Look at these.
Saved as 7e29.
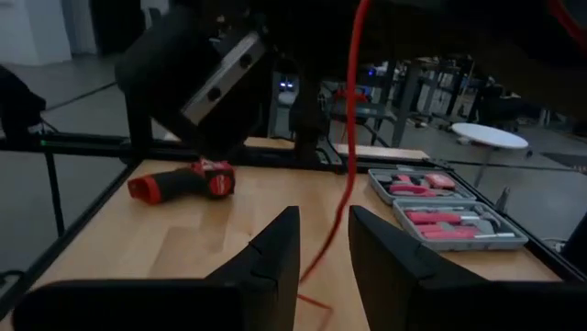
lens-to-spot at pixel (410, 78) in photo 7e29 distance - 257cm.
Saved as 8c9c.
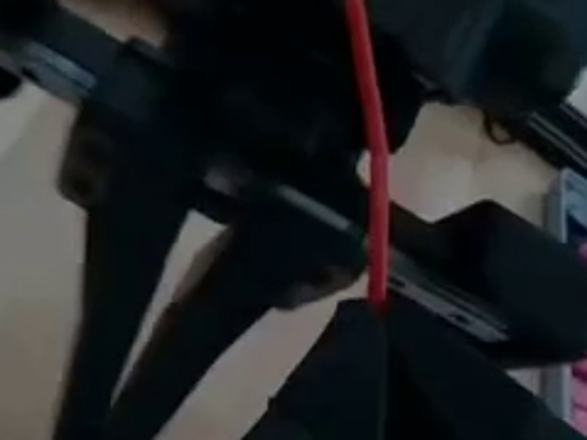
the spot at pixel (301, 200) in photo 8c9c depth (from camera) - 17cm.
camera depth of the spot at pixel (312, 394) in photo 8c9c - 7cm.
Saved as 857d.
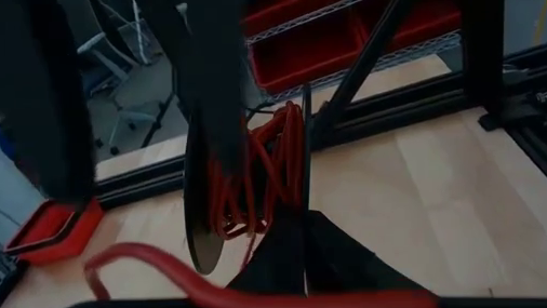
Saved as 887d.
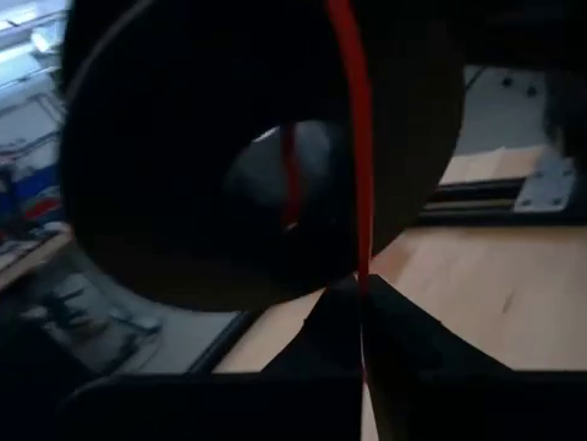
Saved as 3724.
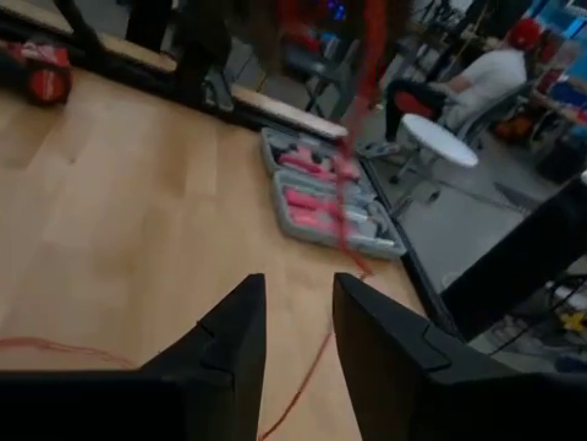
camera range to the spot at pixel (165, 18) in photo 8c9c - 54cm.
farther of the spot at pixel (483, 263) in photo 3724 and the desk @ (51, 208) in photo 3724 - The spot at pixel (483, 263) in photo 3724.
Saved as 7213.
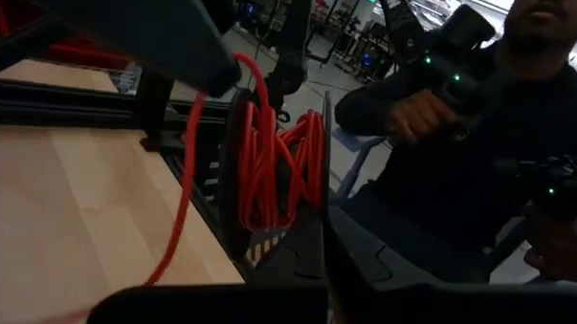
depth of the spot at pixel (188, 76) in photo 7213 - 9cm.
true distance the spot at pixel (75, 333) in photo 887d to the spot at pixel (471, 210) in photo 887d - 300cm.
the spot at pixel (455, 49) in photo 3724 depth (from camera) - 378cm.
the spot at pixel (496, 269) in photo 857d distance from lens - 29cm.
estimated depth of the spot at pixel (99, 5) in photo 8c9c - 51cm.
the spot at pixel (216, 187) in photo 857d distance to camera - 12cm.
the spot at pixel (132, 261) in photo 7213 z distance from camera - 29cm.
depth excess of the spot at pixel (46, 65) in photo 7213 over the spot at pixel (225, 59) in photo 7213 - 40cm.
